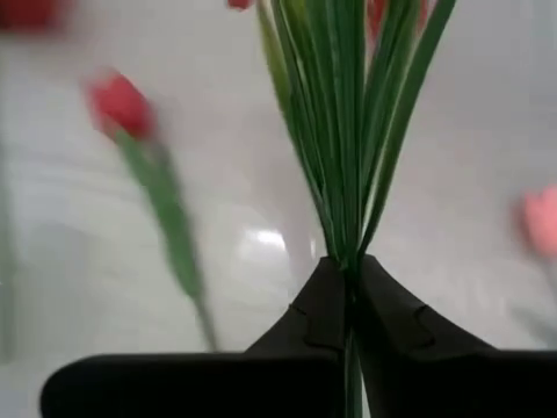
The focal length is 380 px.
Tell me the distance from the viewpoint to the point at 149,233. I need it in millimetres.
The point at 149,233 sits about 249 millimetres away.
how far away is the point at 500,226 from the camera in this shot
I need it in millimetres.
I'd estimate 247 millimetres.
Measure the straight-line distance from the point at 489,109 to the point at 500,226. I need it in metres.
roughly 0.095 metres
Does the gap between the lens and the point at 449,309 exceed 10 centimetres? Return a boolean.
True
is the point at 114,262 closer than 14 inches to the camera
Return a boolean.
True
